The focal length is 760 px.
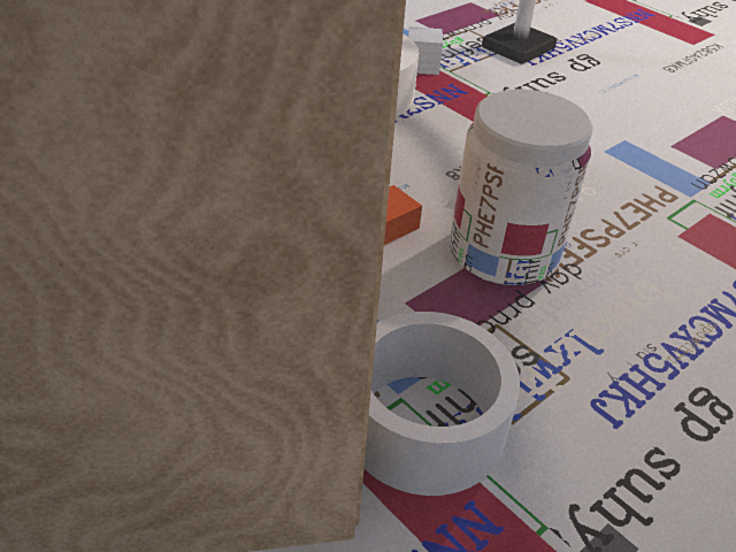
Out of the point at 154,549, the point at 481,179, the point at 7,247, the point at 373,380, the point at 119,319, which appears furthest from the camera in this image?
the point at 481,179

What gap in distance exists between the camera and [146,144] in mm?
227

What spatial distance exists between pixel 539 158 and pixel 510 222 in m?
0.052

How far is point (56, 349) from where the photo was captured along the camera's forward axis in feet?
0.907

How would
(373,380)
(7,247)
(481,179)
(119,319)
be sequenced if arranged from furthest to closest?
(481,179) → (373,380) → (119,319) → (7,247)

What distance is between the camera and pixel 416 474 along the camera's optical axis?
1.342 ft

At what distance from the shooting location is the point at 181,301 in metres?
0.271

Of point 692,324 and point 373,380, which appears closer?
point 373,380

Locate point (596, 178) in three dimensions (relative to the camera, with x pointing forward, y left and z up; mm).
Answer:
(670, -201, 86)

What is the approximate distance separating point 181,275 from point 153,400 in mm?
67

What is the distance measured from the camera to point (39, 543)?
0.356 meters

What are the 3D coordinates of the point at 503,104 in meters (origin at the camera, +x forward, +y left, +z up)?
(0.516, -0.092, 0.116)

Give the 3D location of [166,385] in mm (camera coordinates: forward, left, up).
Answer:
(298, 79, -43)

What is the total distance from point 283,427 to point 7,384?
0.361 ft

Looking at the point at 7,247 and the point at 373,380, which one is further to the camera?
the point at 373,380

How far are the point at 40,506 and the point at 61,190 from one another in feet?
0.568

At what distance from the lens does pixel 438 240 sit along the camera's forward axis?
59.2 centimetres

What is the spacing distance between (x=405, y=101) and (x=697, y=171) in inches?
10.84

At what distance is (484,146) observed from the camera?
502 mm

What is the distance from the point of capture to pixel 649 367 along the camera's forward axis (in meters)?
0.503

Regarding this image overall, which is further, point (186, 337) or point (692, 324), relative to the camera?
point (692, 324)

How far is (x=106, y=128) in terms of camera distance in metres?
0.222

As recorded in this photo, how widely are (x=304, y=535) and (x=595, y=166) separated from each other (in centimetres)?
44.5
